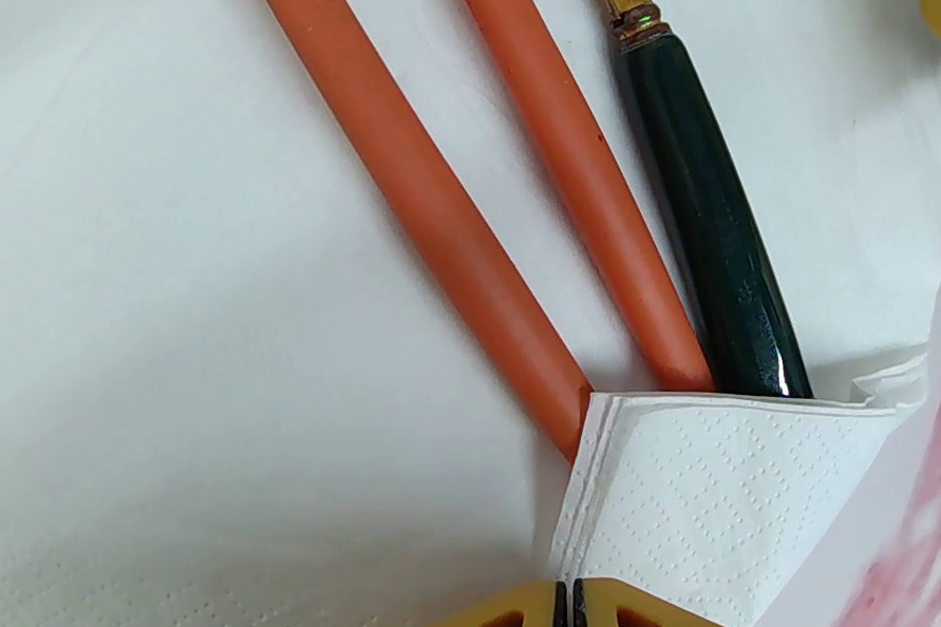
Horizontal and vertical move so the jaws point at the white paper napkin at (218, 451) in centimetres? Left: 3 cm, up: 3 cm
Would a move to the left bring the gripper in line with the knife at (752, 353)? (Y/N) N
Determine if the end effector, advanced 0.9 cm along its pointing direction, would still be short of the knife at (752, 353). (Y/N) Y
